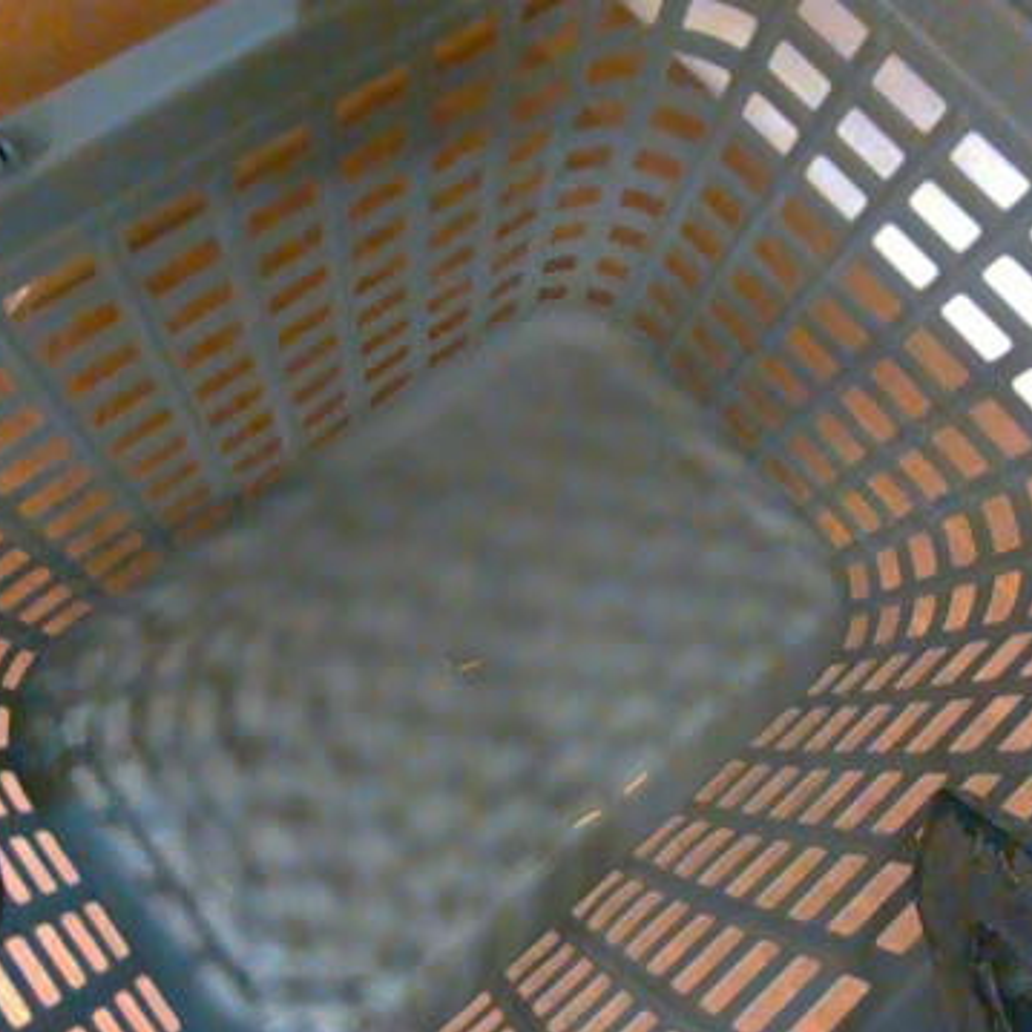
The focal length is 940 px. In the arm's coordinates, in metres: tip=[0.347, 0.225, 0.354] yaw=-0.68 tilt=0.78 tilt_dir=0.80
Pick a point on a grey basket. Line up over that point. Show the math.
Grey basket: at (996, 297)
Going straight down, the gripper lands at: (390, 837)
Gap right in the image ≈ 0.189 m
Gap up in the image ≈ 0.171 m
Image right, in the arm's axes = (cos(yaw), sin(yaw)) = (cos(-0.68), sin(-0.68)) = (0.778, -0.629)
Image up, in the arm's axes = (-sin(yaw), cos(yaw)) = (0.629, 0.778)
Move = gap right × image right + gap up × image up = 0.189 × (0.778, -0.629) + 0.171 × (0.629, 0.778) = (0.255, 0.014) m
New position = tip + move = (0.347, 0.225) + (0.255, 0.014) = (0.602, 0.239) m
Length of the move = √(0.255² + 0.014²) = 0.255 m
Already lined up (within 0.02 m)? 0.255 ≥ 0.02, so no
